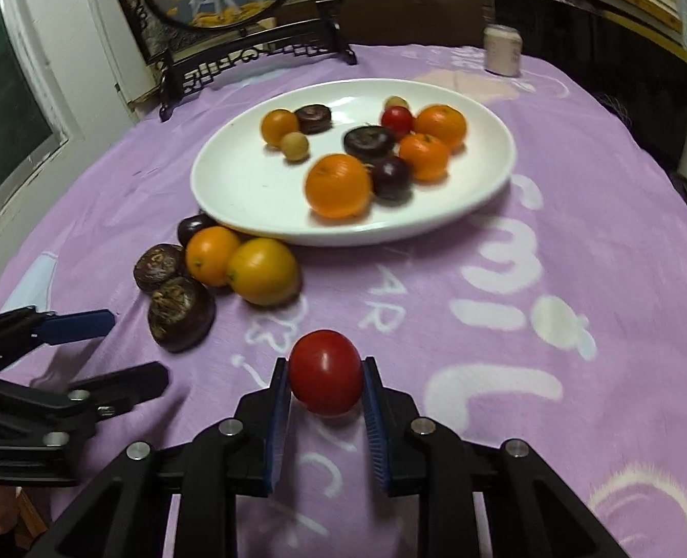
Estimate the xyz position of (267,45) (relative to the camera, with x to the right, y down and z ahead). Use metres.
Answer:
(-0.144, -0.472, 0.491)

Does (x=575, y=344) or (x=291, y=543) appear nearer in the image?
(x=291, y=543)

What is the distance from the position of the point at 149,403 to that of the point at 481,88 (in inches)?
19.45

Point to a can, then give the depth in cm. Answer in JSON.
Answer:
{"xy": [502, 50], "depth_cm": 36.6}

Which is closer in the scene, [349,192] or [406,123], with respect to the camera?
[349,192]

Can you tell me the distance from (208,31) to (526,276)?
65.6cm

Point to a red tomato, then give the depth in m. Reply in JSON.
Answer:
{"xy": [325, 371], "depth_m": 0.107}

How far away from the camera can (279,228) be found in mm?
159

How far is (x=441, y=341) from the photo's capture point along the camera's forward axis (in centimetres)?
14.7

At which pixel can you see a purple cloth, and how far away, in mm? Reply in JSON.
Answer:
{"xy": [562, 271], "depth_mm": 157}

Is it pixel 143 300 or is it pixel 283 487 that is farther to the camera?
pixel 143 300

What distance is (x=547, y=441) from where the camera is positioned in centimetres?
10.5

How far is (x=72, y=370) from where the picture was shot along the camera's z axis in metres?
0.158

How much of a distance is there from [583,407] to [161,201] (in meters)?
0.361

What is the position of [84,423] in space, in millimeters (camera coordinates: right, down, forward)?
(-97, 54, 79)

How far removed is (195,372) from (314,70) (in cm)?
55.1

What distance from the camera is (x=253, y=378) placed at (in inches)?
5.86

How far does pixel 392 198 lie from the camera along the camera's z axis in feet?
0.650

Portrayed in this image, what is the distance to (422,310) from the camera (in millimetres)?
159

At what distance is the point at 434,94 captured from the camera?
0.903ft
